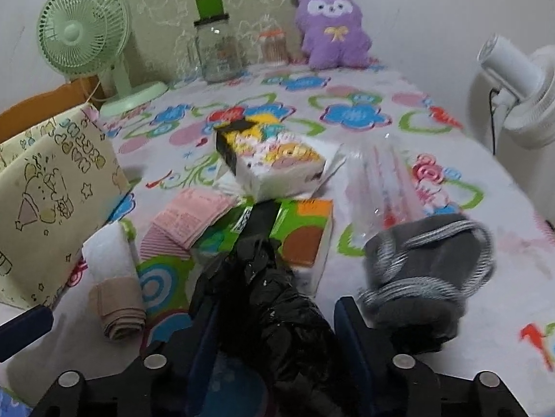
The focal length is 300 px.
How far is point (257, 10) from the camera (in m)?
0.545
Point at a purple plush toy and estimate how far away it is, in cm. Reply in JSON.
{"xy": [335, 40], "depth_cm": 46.8}
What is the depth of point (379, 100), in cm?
34.9
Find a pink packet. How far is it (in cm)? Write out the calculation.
Pixel: (193, 208)
Edge pixels: (168, 235), (214, 191)
Size in the image = sqrt((214 - 168)^2 + (235 - 191)^2) = 64 px
Physical size ≈ 3.9 cm
Depth = focal length * physical size / size in the image = 300 * 3.9 / 64 = 18.3 cm
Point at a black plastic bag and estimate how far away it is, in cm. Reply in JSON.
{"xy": [271, 326], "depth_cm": 10.3}
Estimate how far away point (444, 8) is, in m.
0.488
